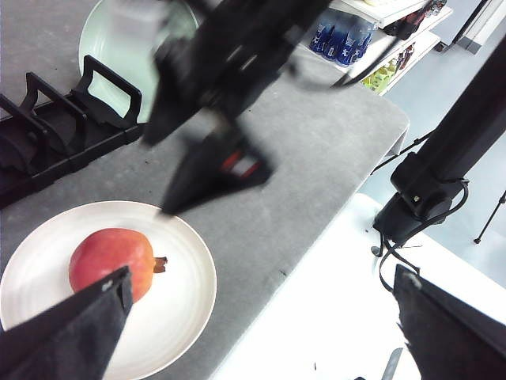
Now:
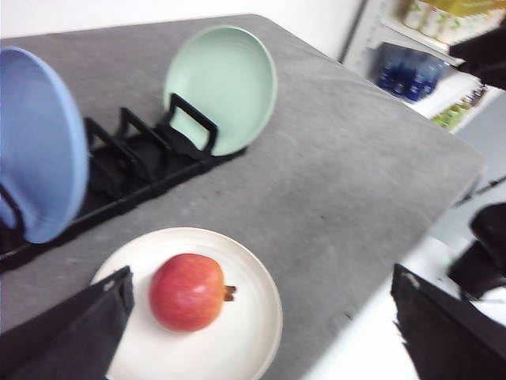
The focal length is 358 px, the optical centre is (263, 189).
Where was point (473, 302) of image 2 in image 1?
[396, 250]
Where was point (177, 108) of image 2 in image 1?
[94, 73]
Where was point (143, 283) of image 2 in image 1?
[64, 264]
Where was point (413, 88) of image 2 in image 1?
[344, 51]
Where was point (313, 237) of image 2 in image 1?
[248, 201]
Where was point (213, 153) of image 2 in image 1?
[139, 120]
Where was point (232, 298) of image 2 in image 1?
[164, 269]
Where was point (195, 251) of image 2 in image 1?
[120, 225]
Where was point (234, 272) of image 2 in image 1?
[166, 243]
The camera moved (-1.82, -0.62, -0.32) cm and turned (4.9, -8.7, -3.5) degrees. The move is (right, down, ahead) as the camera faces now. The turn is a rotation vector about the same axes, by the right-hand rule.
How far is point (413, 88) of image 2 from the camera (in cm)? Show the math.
Same point in image 1: (344, 51)
Lens distortion: small
With the camera's turn undone = (344, 51) rotated by (-4.9, 8.7, 3.5) degrees = (408, 86)
Shift in x = 408 - 413 = -5 px, too small to triangulate
Estimated depth ≈ 175.5 cm
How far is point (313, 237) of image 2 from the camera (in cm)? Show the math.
Same point in image 1: (248, 201)
Lens distortion: small
With the camera's turn undone = (248, 201) rotated by (-4.9, 8.7, 3.5) degrees = (301, 233)
Shift in x = 301 - 313 = -12 px
Pixels from centre = 301 - 263 = 38 px
Depth = (focal length × move right - pixels from centre × move ahead) / shift = (358 × (-1.82) - 38 × (-0.32)) / (-12) = (-651.56 - (-12.16)) / (-12) = -639.4 / (-12) = 53.3 cm
